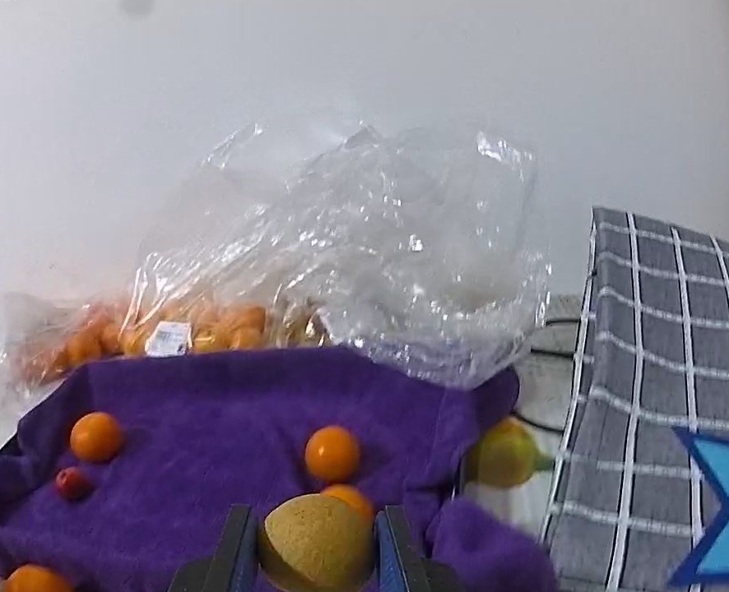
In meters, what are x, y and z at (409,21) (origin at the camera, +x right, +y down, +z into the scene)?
(0.049, -0.276, 0.452)

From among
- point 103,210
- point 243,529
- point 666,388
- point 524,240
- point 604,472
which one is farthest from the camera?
point 103,210

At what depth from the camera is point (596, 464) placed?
0.244 meters

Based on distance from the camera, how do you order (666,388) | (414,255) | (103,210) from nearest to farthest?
(666,388) → (414,255) → (103,210)

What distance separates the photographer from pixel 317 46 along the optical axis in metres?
0.471

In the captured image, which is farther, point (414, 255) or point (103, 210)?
point (103, 210)

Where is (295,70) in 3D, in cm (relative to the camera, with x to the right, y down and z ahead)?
(-6.4, -23.5, 48.2)

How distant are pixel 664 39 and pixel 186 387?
580 mm

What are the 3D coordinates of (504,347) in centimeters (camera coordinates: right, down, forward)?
(8.9, 3.0, 31.1)

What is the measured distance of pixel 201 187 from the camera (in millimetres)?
474

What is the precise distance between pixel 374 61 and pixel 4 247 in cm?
55.0

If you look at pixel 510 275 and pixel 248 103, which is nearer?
pixel 510 275

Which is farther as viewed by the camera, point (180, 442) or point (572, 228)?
point (572, 228)

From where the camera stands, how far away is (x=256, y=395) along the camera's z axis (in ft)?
1.232

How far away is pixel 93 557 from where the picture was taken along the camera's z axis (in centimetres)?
19.7

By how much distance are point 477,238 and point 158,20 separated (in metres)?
0.421

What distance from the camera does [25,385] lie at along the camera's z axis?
425mm

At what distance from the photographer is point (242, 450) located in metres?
0.317

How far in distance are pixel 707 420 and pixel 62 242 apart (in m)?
0.699

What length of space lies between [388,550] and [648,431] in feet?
0.754

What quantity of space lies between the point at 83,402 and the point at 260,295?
0.632ft

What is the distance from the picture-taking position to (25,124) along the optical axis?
1.709ft

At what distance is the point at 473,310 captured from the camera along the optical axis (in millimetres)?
353
